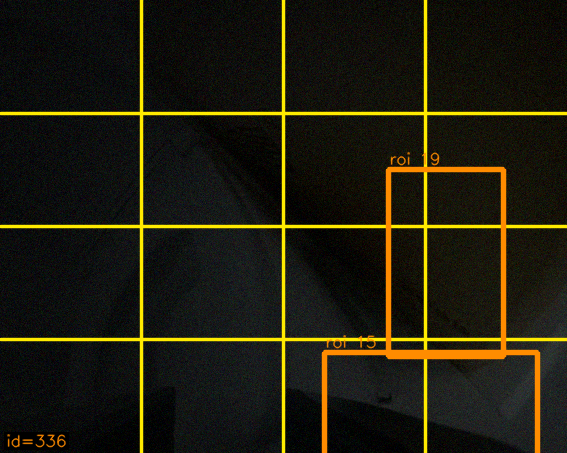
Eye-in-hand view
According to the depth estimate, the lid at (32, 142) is twelve inches from the camera.
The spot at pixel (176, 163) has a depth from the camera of fifteen inches.
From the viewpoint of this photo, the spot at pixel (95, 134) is fourteen inches away.
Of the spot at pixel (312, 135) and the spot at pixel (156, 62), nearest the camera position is the spot at pixel (312, 135).
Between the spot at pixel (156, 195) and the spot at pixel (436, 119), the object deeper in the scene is the spot at pixel (156, 195).
